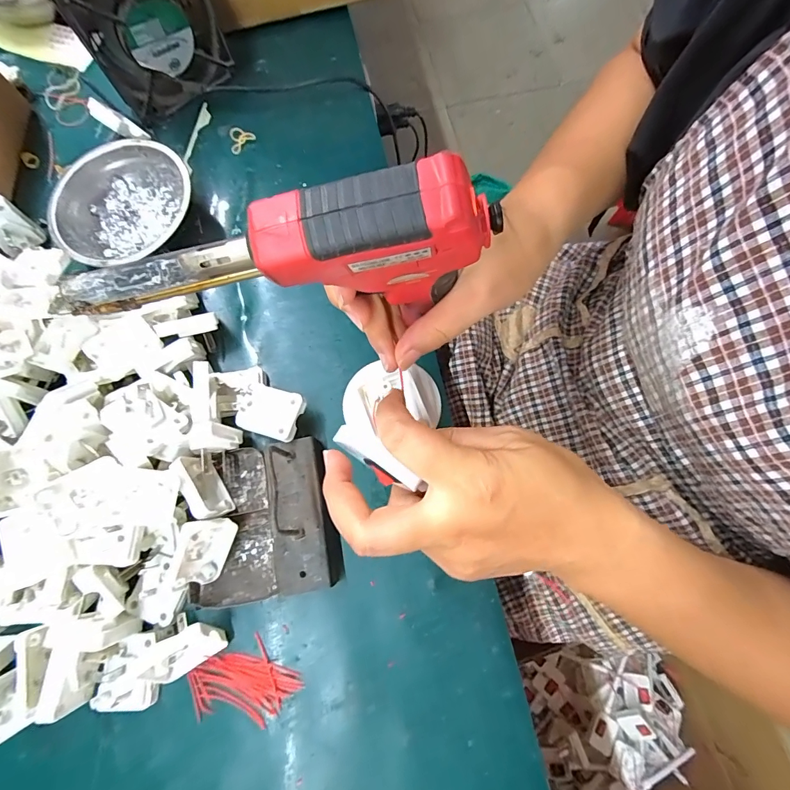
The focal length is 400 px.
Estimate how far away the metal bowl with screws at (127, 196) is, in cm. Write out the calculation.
Edges: (48, 203), (189, 203)
Real size ~ 13.1 cm
Apparent size = 189 - 48 = 141 px
Depth = focal length * real size / apparent size = 400 * 13.1 / 141 = 37.2 cm
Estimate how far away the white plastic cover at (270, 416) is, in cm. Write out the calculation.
Edges: (237, 396), (302, 413)
Real size ~ 5.3 cm
Apparent size = sqrt((302 - 237)**2 + (413 - 396)**2) = 67 px
Depth = focal length * real size / apparent size = 400 * 5.3 / 67 = 31.6 cm
